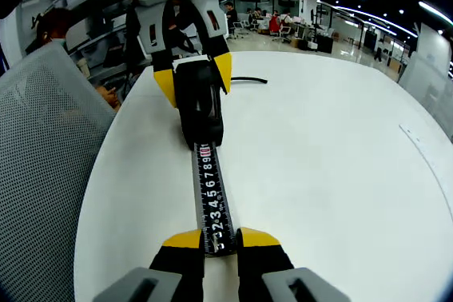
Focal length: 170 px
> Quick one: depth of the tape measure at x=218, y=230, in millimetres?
Approximately 115 millimetres
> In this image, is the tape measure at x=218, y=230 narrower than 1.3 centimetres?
No
